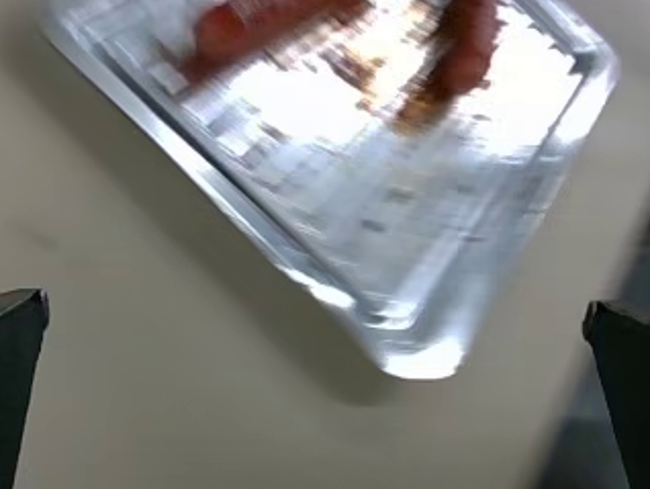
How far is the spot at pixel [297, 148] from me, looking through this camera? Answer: 23.0 centimeters
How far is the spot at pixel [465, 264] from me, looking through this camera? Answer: 23.7 centimeters
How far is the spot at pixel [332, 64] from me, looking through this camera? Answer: 25.8 centimeters
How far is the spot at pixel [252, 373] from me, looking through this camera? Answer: 18.3 centimeters
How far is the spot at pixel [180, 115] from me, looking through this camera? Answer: 21.2 centimeters
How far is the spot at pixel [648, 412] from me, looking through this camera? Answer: 8.9 centimeters
